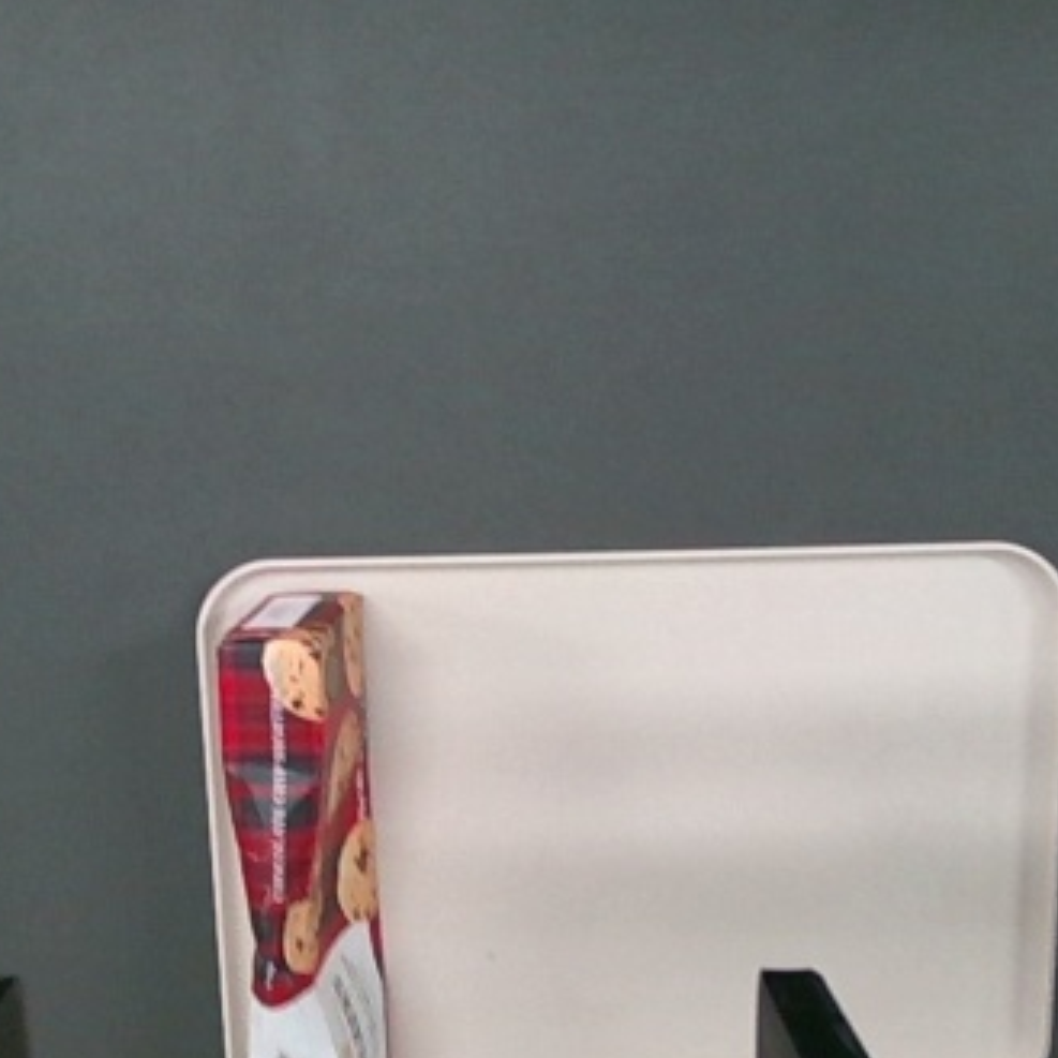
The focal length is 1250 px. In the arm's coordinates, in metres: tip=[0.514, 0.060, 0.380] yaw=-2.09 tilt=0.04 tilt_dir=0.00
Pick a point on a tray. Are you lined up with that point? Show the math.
Tray: pixel (725, 821)
Going straight down, the gripper lands at: (460, 594)
Error right in the picture ~ 0.114 m
Error up in the picture ~ -0.102 m
Picture right, in the arm's axes = (cos(yaw), sin(yaw)) = (cos(-2.09), sin(-2.09)) = (-0.496, -0.868)
Picture up, in the arm's axes = (-sin(yaw), cos(yaw)) = (0.868, -0.496)
Move = error right * picture right + error up * picture up = 0.114 * (-0.496, -0.868) + (-0.102) * (0.868, -0.496) = (-0.145, -0.048) m
Target = tip + move = (0.514, 0.060) + (-0.145, -0.048) = (0.369, 0.012) m
Length of the move = sqrt((-0.145)**2 + (-0.048)**2) = 0.153 m
Lined up (within 0.02 m)? 0.153 >= 0.02, so no
